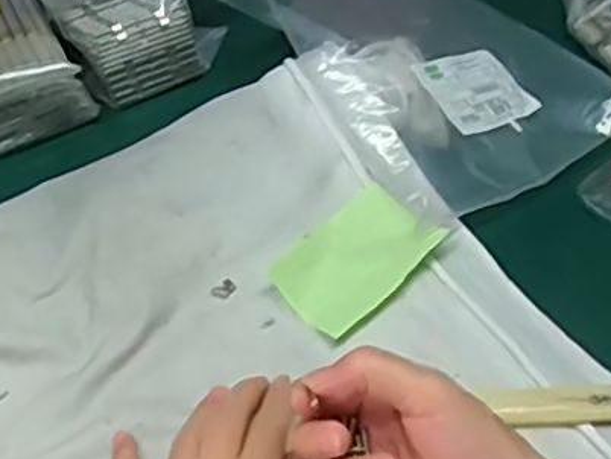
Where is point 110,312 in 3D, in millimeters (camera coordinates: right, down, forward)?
(-111, 47, 480)

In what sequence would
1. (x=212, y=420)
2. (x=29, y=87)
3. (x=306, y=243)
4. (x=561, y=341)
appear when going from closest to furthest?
(x=212, y=420), (x=561, y=341), (x=306, y=243), (x=29, y=87)

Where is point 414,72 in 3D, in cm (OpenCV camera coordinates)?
(7.0, -10.2, 56.0)

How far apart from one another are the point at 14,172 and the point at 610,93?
413 millimetres

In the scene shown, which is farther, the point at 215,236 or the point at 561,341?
the point at 215,236

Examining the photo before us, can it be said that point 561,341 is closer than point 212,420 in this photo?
No

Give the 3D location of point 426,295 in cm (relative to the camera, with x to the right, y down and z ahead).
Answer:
(6.8, 3.8, 48.7)

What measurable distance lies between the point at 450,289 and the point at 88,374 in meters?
0.207

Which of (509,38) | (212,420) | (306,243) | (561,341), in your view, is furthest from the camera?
(509,38)

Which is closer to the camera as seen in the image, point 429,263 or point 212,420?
point 212,420

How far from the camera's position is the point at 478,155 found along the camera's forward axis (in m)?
0.544

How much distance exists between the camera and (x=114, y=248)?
0.502 metres

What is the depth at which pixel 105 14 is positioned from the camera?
0.596 metres

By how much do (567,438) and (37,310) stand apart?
0.291 meters

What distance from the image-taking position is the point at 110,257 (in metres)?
0.499

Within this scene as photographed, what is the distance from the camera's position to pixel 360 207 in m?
0.521

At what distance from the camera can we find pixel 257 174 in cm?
53.0

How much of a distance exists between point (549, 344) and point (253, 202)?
7.52 inches

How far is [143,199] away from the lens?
51.9 centimetres

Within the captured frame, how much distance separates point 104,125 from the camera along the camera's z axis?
0.620m

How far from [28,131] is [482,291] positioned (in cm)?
32.6

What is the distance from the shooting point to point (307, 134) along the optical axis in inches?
21.24

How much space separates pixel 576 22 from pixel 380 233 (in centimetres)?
26.3
